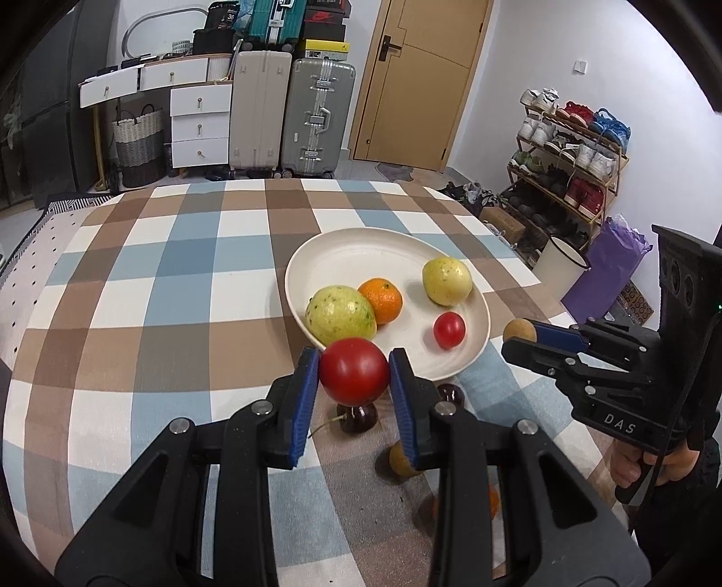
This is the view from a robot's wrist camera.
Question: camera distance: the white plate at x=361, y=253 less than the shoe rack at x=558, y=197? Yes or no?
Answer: Yes.

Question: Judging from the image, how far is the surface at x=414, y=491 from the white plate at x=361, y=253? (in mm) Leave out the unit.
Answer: 273

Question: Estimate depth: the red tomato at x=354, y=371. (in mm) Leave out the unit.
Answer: 109

